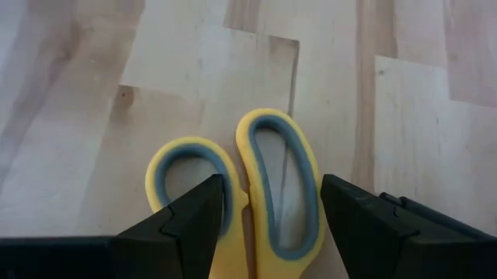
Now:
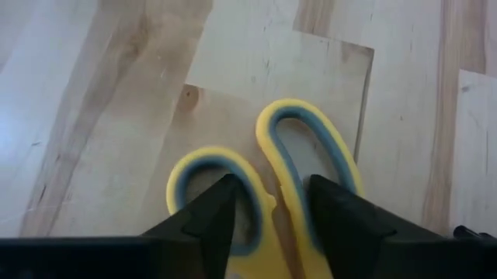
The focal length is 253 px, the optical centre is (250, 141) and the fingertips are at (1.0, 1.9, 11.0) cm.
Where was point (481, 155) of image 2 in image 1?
[398, 129]
